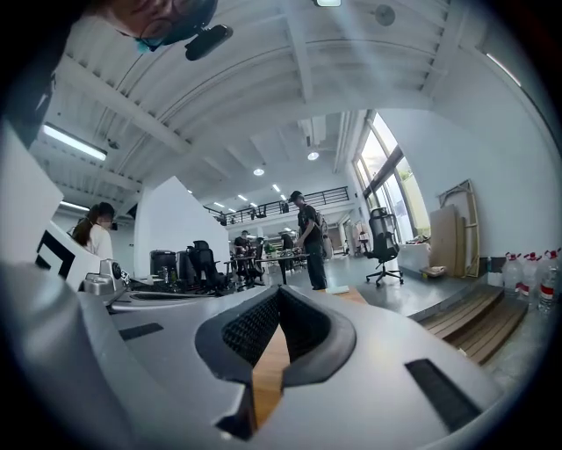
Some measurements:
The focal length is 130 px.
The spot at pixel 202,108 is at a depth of 1.21 m.
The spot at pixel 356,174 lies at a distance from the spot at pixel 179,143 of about 6.23 m.
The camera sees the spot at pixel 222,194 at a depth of 7.45 m.
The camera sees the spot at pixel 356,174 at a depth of 5.25 m.
